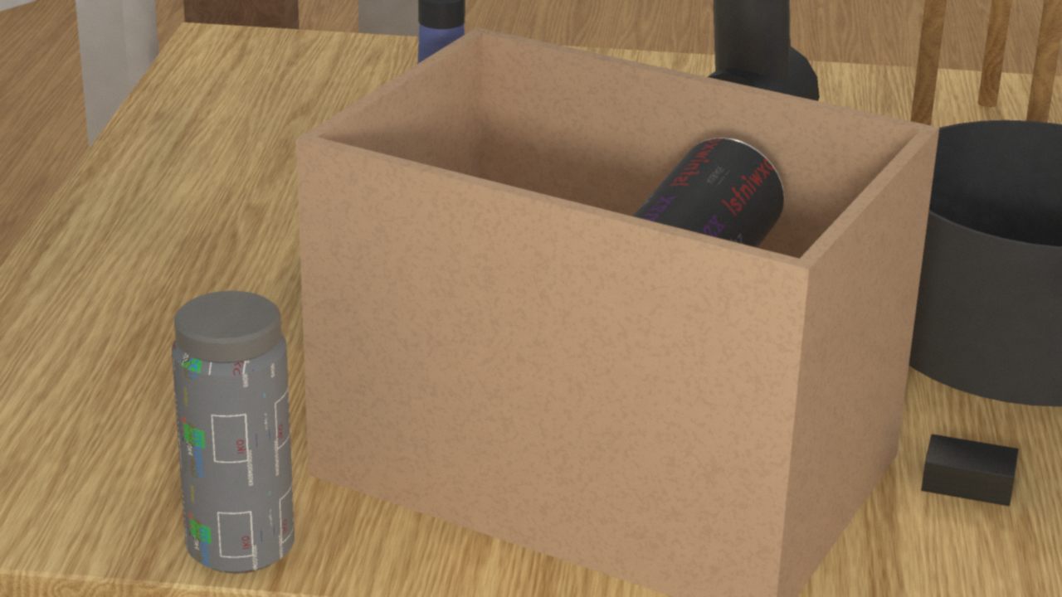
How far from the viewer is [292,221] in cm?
150.4

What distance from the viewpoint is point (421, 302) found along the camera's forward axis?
110.7 cm

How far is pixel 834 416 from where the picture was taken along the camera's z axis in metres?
1.087

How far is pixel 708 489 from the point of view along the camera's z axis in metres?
1.065

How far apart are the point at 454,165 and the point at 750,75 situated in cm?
28.2

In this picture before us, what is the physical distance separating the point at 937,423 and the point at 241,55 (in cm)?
79.1

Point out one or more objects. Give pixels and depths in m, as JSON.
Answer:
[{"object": "block", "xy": [970, 469], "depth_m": 1.189}]

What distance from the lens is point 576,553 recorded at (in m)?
1.129

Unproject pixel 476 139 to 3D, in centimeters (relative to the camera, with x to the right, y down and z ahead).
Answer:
(-3.4, -10.1, 127.6)

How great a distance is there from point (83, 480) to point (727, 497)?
0.393 metres

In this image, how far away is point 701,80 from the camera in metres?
1.189

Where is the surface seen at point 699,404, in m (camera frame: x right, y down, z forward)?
(0.087, 0.055, 1.045)

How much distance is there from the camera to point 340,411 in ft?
3.843

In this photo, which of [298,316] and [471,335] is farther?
[298,316]

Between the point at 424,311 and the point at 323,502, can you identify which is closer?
the point at 424,311

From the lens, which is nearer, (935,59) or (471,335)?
(471,335)

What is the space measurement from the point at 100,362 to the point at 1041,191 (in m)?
0.665

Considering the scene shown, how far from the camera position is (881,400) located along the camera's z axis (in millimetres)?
1171
